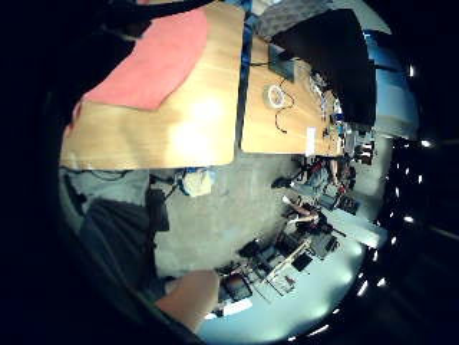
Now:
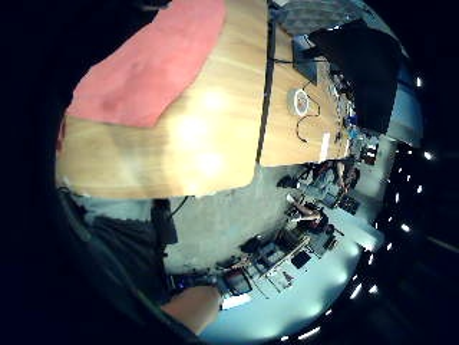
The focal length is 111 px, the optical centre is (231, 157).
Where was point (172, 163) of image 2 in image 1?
[167, 139]
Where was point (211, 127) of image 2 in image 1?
[197, 113]
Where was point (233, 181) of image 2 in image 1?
[216, 159]
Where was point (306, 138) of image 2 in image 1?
[286, 130]
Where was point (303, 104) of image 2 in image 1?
[278, 97]
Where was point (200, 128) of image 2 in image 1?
[188, 114]
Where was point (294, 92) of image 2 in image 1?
[268, 88]
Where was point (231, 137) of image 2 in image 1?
[213, 121]
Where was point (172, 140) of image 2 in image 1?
[168, 122]
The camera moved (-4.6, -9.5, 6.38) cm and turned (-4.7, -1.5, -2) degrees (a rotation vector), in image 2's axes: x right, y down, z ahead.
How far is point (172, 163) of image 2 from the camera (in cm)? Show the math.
Match in image 1: (167, 139)
Lens distortion: too large to triangulate
Estimated depth ≈ 22.8 cm
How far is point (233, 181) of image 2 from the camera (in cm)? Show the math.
Match in image 1: (216, 159)
Lens distortion: small
With the camera's turn undone = (216, 159) rotated by (4.7, 1.5, 2) degrees = (219, 149)
Parallax in y = 149 - 181 = -32 px
Pixels from centre = 149 - 157 = -8 px
Depth = (focal length * move down - pixels from centre * move ahead) / parallax = (111 * (-9.5) - (-8) * 6.38) / (-32) = (-1054.5 - (-51.04)) / (-32) = -1003.46 / (-32) = 31.4 cm
